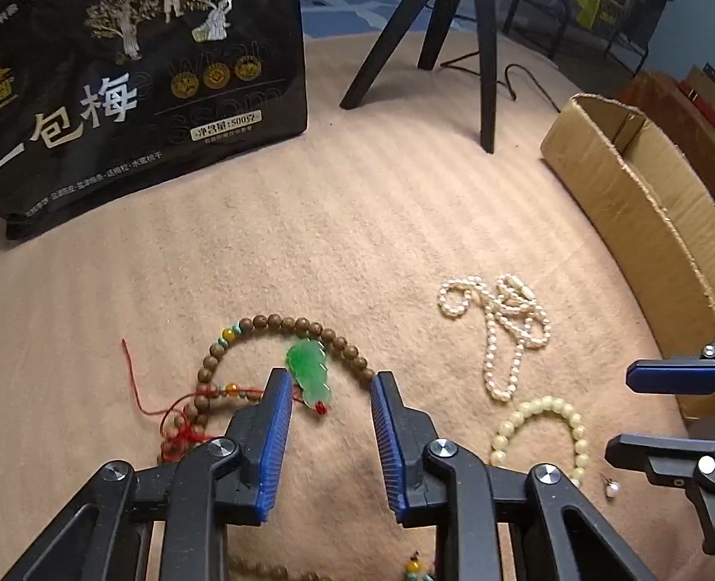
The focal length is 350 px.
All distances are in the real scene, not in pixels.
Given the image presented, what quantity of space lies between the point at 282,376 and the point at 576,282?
0.19 meters

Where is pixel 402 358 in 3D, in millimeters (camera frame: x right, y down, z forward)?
(21, 32, 163)

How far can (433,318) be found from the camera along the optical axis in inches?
6.90

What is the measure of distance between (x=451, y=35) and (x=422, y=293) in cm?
42.1

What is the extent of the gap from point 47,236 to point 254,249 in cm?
14.9

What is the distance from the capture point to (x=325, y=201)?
0.20 metres

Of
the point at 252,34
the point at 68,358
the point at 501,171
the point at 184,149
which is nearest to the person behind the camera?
the point at 68,358

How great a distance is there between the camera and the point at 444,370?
163mm

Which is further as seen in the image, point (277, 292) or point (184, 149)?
point (184, 149)

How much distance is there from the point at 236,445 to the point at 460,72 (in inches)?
15.64

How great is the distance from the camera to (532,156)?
0.27 metres

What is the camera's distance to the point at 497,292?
0.622 feet

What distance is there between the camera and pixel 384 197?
210mm

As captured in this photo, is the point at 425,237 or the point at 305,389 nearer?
the point at 305,389

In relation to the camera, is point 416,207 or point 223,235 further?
point 416,207

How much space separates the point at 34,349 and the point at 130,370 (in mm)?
69

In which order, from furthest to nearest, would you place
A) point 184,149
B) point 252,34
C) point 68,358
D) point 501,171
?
point 501,171, point 184,149, point 252,34, point 68,358

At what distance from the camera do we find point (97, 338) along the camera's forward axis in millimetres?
143

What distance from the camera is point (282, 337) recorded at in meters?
0.16

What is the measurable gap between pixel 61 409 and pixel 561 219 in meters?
0.34

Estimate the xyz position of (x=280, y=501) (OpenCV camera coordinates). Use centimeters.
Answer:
(-3.0, 8.7, 12.5)

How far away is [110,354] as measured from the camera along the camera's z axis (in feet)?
0.46

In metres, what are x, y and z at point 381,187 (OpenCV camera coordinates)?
(0.015, -0.064, 0.215)
